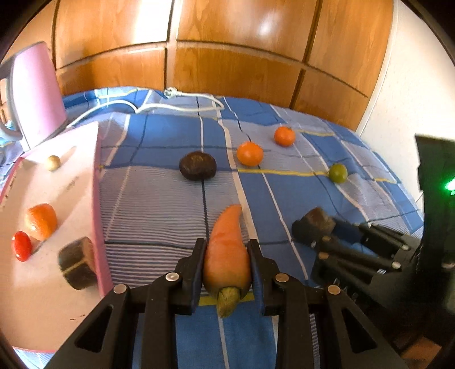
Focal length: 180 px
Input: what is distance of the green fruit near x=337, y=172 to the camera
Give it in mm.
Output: approximately 235 millimetres
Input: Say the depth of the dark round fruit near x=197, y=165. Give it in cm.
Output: approximately 19.0 centimetres
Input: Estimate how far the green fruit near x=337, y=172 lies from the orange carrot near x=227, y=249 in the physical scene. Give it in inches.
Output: approximately 9.1 inches
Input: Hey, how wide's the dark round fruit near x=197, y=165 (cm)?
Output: approximately 4.2 centimetres
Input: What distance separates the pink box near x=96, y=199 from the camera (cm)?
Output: approximately 13.3 centimetres
